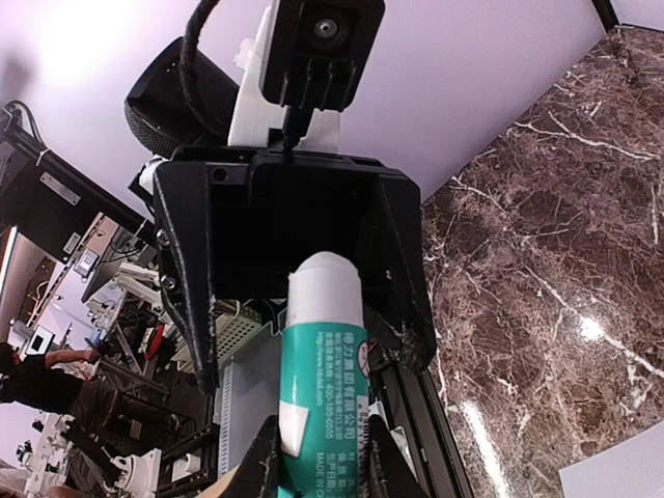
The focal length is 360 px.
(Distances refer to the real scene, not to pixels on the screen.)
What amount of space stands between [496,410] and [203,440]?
0.635 metres

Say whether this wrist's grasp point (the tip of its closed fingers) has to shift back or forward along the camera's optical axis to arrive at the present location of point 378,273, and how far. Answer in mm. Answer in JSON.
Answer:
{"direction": "forward", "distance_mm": 53}

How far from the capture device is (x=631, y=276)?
0.285 metres

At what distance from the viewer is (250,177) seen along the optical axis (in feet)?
0.451

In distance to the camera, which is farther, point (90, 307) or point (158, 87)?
point (90, 307)

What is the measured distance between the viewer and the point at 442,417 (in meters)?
0.377

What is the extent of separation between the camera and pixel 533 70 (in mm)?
538

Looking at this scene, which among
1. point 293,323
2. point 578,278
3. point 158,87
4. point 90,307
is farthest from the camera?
point 90,307

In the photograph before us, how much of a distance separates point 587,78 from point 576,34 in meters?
0.147

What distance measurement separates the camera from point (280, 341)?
0.726 metres

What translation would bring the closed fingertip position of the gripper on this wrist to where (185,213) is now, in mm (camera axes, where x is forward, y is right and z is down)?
(17, -45, -64)

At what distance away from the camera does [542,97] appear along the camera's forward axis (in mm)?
534

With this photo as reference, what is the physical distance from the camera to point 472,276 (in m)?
0.466

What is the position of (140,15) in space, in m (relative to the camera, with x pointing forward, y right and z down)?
(0.436, -0.294, -0.379)

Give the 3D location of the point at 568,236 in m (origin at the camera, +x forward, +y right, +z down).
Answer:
(0.376, 0.310, -0.017)

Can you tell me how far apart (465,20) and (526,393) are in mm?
579

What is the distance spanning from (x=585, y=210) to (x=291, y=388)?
0.458 m

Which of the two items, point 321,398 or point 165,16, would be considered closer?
point 321,398

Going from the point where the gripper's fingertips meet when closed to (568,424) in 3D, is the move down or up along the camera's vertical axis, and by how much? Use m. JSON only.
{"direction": "down", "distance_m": 0.120}

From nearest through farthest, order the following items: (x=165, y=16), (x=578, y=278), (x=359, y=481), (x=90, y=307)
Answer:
(x=359, y=481), (x=578, y=278), (x=165, y=16), (x=90, y=307)

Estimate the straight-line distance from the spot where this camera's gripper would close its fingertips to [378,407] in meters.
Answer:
0.402

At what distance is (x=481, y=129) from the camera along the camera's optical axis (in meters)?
0.595

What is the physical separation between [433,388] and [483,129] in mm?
470

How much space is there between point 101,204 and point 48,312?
3214mm

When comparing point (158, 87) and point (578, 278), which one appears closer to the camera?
point (158, 87)

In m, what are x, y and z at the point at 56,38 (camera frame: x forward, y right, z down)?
(0.420, -0.460, -0.365)

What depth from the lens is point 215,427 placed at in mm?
704
